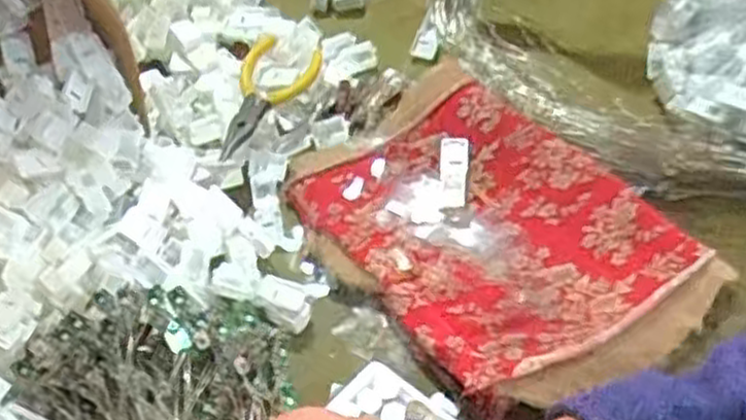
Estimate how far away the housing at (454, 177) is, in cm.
50.8
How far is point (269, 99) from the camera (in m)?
0.547
